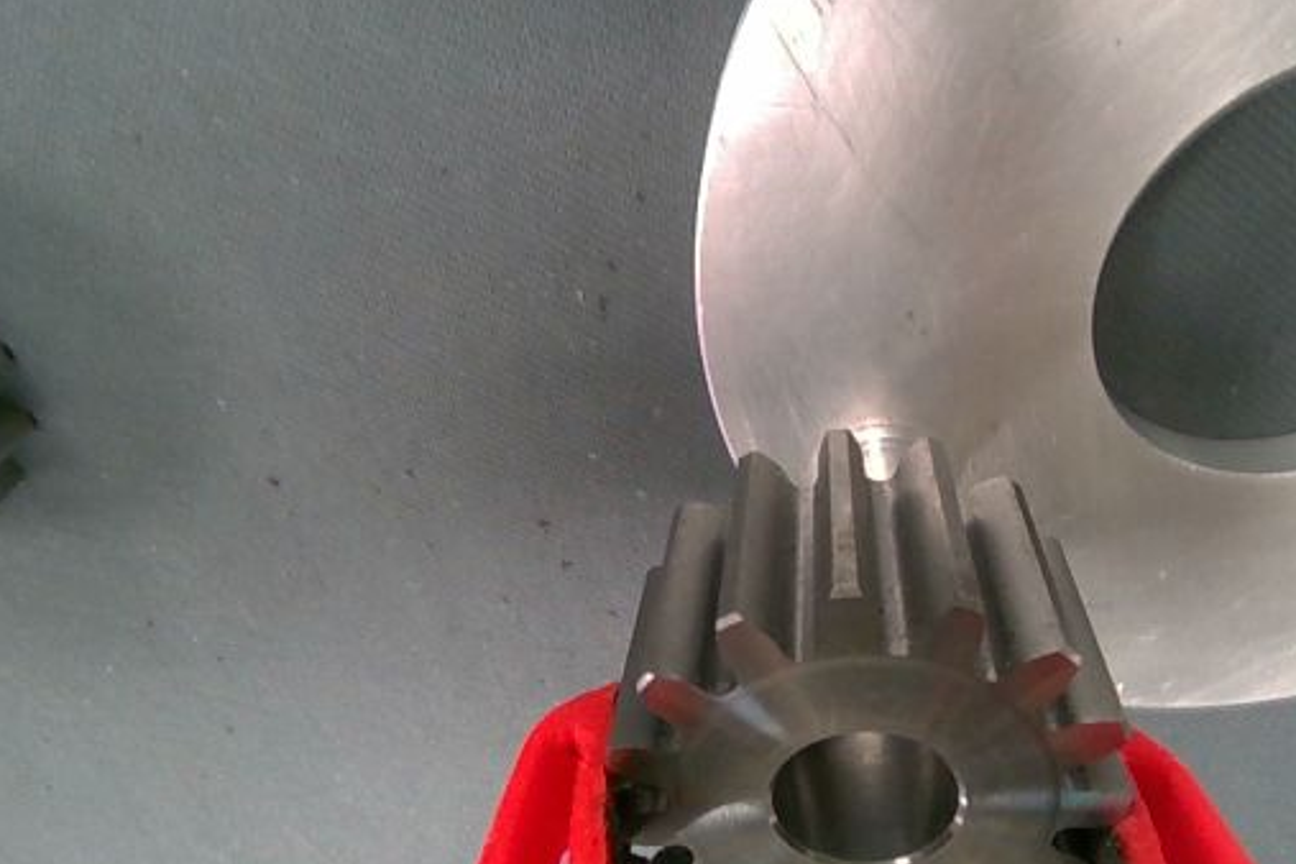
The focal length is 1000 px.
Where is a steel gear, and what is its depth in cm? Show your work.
Position in the image: (867, 714)
Opposite edges: (640, 784), (1084, 615)
Size in the image = √((1084 - 640)² + (784 - 615)²) = 475 px
Physical size ≈ 3.8 cm
Depth = focal length · physical size / size in the image = 1000 · 3.8 / 475 = 8.0 cm
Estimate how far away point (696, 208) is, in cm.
10.9
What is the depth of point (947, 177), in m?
0.104
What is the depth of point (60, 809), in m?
0.175
